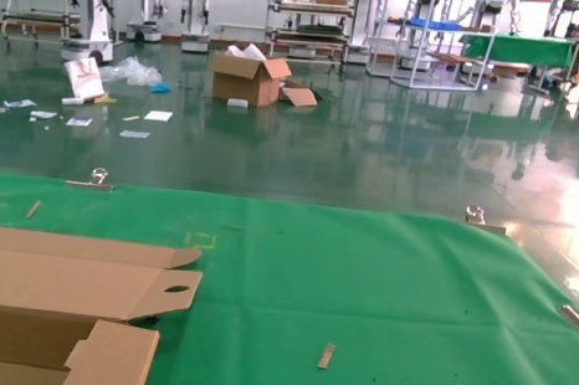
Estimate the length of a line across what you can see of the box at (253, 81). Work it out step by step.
Physical span ≈ 56.3 cm
Edges: (214, 77), (279, 84)
Span in the image = √((279 - 214)² + (84 - 77)²) = 65 px
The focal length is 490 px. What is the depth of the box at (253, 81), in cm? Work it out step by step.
Depth = focal length × physical span / span in the image = 490 × 56.3 / 65 = 424.4 cm
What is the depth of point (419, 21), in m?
4.779
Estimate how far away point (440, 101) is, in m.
4.548
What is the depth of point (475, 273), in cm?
60.1
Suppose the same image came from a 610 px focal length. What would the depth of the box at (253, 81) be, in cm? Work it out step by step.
Depth = focal length × physical span / span in the image = 610 × 56.3 / 65 = 528.4 cm
